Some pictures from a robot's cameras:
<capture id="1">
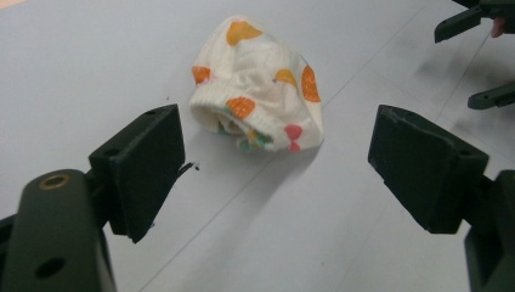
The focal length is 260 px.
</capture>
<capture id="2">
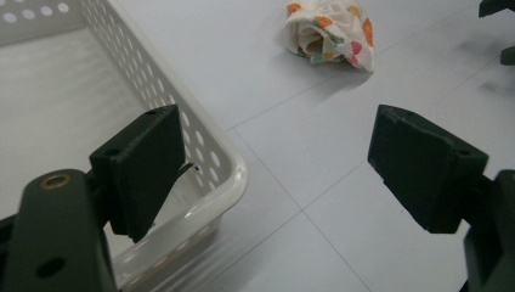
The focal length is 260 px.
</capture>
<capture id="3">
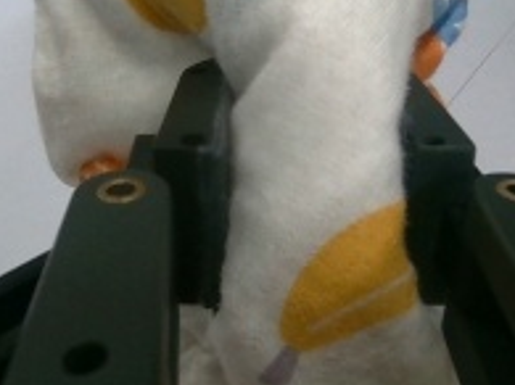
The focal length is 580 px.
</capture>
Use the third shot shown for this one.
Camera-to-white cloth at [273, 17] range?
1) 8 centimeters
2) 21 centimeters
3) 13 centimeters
1)

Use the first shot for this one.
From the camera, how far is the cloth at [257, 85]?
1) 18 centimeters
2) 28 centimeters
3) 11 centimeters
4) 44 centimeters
1)

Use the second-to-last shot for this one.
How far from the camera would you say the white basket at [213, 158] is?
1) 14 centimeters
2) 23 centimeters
1)

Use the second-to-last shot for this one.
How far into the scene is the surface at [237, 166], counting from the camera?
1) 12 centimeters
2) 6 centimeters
1)

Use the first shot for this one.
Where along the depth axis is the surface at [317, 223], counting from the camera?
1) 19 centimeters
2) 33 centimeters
1)

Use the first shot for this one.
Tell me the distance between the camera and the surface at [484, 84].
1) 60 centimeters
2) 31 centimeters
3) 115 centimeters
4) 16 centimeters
2)

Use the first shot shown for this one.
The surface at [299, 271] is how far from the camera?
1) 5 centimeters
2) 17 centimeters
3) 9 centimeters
2)

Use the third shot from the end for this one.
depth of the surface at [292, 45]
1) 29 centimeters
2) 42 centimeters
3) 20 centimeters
1)

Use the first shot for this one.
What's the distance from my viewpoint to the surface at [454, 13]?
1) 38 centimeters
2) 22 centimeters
1)

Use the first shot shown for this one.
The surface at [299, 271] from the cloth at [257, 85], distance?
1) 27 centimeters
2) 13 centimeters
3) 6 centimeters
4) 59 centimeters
2)

